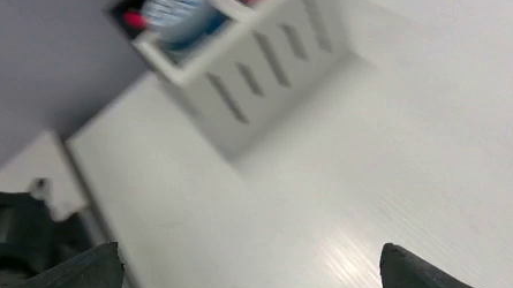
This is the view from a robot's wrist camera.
Input: How should I move, left or right, to get my gripper in line with the tin at 175,5?
Output: left
Input: Would a 200mm advance of the TCP along its approach vector fall short of the white box at 270,61? Yes or no?
Output: yes
Input: After going 700mm forward, am I still short of the tin at 175,5? Yes or no?
Output: no
Input: what's the side-to-side gap from the fingers to the white box at 270,61
No need to be exact.
Output: 7mm right
